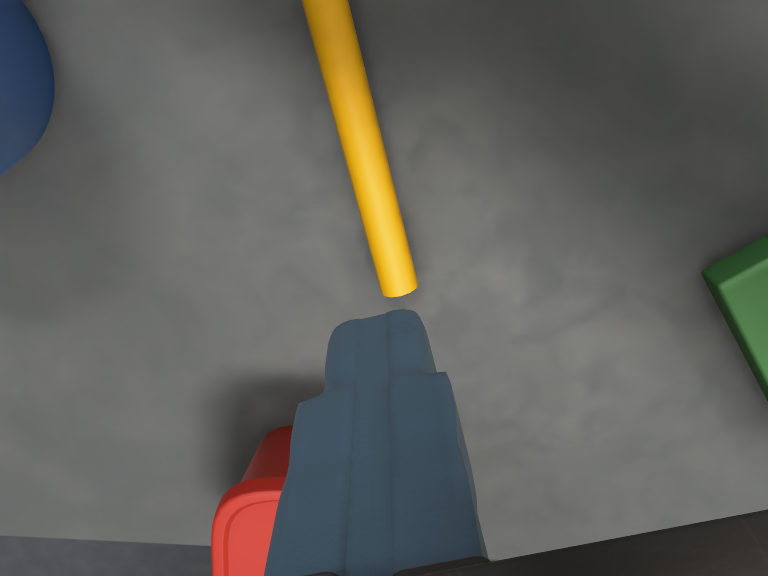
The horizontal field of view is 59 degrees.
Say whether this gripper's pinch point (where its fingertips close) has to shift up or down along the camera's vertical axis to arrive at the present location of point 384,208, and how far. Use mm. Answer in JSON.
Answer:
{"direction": "up", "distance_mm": 46}

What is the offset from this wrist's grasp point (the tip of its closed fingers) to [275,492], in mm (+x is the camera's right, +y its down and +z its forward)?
(-43, 66, 117)

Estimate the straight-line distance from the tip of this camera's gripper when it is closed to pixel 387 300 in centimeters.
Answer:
14.8

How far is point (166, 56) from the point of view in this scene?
10.15 inches

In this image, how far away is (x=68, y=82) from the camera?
261 mm

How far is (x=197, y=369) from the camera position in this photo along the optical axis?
1.027 ft

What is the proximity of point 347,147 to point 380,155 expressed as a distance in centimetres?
1.3

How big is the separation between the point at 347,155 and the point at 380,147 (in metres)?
0.01

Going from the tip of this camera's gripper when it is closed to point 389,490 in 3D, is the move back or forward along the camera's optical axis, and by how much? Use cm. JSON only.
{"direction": "back", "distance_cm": 5.7}

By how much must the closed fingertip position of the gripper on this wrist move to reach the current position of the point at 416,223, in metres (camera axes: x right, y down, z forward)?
(0.014, -0.042, 0.134)

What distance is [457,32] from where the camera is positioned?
0.838 feet

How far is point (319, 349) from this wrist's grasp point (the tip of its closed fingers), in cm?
16.1

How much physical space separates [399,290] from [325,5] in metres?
0.11

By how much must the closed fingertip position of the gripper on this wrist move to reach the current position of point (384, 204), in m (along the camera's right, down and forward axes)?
(0.000, -0.047, 0.114)

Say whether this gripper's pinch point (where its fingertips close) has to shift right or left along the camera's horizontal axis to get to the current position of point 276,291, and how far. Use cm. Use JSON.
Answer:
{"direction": "left", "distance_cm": 4.7}

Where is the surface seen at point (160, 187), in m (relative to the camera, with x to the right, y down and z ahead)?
(-0.091, -0.041, 0.278)

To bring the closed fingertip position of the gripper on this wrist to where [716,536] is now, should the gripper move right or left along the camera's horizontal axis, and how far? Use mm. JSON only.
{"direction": "right", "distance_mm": 29}

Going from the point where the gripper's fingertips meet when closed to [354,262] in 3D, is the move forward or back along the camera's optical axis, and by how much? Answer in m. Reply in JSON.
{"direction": "forward", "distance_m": 0.140}

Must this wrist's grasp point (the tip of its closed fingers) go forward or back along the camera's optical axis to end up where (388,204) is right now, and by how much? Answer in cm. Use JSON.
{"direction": "forward", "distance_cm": 11.5}

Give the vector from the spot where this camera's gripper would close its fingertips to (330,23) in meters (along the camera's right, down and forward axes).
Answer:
(-0.019, -0.107, 0.087)
